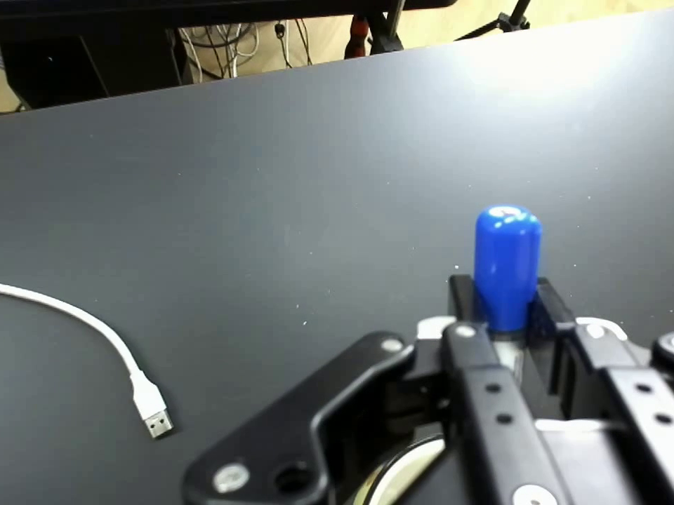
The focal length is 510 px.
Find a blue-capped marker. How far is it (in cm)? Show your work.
Position in the image: (509, 226)
Edge pixels: (504, 331), (509, 205)
Span in the image = sqrt((509 - 504)^2 + (331 - 205)^2) = 126 px
Actual span ≈ 3.8 cm
Depth = focal length * actual span / span in the image = 510 * 3.8 / 126 = 15.4 cm
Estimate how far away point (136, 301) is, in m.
0.332
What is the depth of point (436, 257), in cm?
39.3
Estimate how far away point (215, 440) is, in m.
0.311
